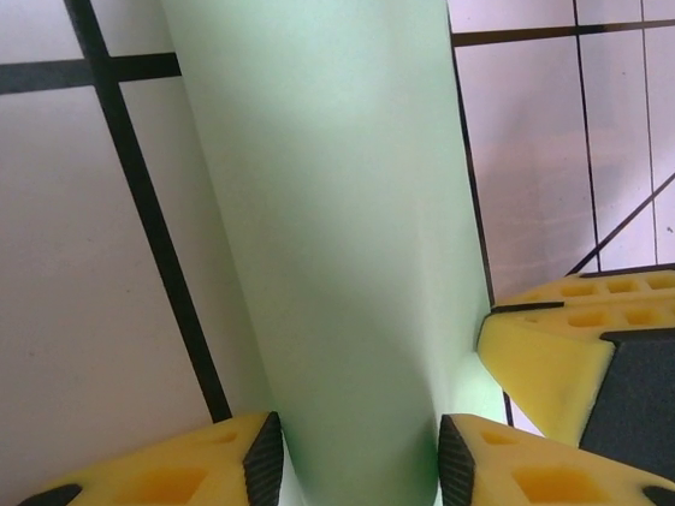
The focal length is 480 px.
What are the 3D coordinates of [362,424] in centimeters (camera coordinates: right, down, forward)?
(0.5, 3.4, 9.4)

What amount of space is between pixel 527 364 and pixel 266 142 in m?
0.09

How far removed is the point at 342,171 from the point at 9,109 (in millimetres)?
52

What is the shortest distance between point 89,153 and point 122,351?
32mm

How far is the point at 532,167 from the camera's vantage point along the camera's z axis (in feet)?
0.58

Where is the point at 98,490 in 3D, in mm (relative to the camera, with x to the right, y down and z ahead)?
(-32, 32, 63)

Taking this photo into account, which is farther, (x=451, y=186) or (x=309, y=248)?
(x=451, y=186)

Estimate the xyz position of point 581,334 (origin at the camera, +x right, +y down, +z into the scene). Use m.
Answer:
(0.062, 0.021, 0.118)

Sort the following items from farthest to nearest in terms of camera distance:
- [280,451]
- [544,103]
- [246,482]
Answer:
1. [544,103]
2. [280,451]
3. [246,482]

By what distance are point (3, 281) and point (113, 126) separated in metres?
0.03

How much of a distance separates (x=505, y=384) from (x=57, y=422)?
113mm

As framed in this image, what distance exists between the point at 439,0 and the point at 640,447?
129 millimetres

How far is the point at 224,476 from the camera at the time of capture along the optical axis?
0.07 metres

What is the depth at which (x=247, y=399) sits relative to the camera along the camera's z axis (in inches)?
3.78

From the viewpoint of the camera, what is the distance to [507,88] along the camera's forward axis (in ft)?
0.53

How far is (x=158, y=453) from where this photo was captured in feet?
0.24

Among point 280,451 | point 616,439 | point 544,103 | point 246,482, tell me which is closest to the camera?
point 246,482

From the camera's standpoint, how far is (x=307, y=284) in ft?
0.28

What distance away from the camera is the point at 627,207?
0.26 metres

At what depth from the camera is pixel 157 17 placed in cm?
8.2

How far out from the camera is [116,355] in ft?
0.26

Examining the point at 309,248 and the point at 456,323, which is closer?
the point at 309,248

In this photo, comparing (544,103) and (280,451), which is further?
(544,103)
